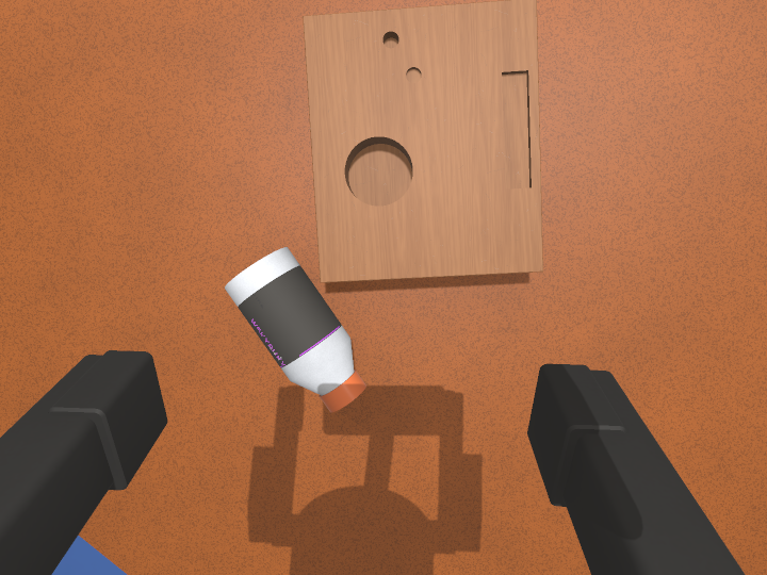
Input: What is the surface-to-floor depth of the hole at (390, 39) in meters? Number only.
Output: 0.009
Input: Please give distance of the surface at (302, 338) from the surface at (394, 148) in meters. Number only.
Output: 0.139
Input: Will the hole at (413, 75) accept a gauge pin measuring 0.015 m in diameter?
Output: No.
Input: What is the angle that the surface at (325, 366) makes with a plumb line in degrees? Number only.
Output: 59
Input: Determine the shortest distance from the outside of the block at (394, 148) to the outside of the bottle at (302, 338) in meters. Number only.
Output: 0.007
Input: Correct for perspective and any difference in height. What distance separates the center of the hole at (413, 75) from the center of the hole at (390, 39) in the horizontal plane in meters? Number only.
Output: 0.025
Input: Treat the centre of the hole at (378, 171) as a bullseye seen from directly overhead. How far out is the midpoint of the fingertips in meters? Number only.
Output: 0.079
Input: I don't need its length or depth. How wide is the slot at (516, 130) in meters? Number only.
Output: 0.016
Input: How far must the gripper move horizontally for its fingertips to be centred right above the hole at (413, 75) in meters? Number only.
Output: 0.138
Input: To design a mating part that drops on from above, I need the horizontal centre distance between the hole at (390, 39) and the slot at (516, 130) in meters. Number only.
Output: 0.095
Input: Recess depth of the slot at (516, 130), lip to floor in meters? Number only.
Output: 0.004
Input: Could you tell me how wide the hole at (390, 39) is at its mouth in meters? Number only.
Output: 0.010
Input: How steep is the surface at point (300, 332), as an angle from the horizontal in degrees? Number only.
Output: 14
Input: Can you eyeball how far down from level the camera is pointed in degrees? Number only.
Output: 84
